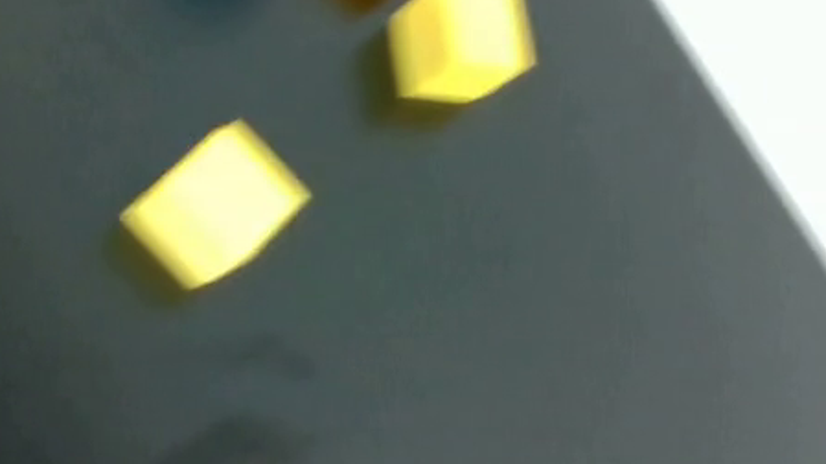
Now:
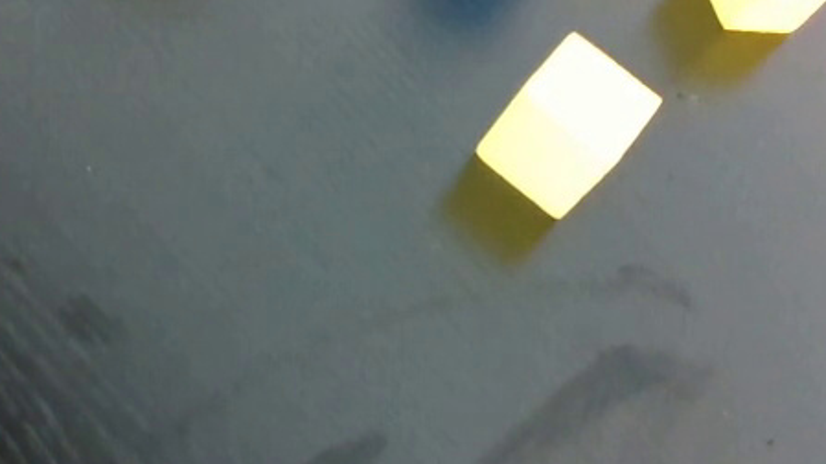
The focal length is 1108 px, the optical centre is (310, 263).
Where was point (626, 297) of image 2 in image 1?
[249, 365]
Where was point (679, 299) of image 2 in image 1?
[299, 367]
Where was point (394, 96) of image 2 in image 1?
[57, 153]
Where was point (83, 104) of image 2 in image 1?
out of view
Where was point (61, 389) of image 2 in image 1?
out of view
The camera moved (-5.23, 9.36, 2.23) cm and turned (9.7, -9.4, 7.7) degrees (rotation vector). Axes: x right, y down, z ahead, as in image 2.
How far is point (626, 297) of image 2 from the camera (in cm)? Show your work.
Same point in image 1: (249, 365)
Lens distortion: small
Without the rotation = (249, 365) rotated by (-9.7, 9.4, -7.7) degrees = (460, 555)
Parallax in y = 555 - 297 = 258 px
Pixels from centre = 555 - 263 = 292 px
Depth = (focal length × move down - pixels from centre × move ahead) / parallax = (1108 × 9.36 - 292 × 2.23) / 258 = (10370.88 - 651.16) / 258 = 9719.72 / 258 = 37.7 cm
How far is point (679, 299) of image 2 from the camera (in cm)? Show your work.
Same point in image 1: (299, 367)
Lens distortion: small
Without the rotation = (299, 367) rotated by (-9.7, 9.4, -7.7) degrees = (512, 552)
Parallax in y = 552 - 299 = 253 px
Pixels from centre = 552 - 263 = 289 px
Depth = (focal length × move down - pixels from centre × move ahead) / parallax = (1108 × 9.36 - 289 × 2.23) / 253 = (10370.88 - 644.47) / 253 = 9726.41 / 253 = 38.4 cm
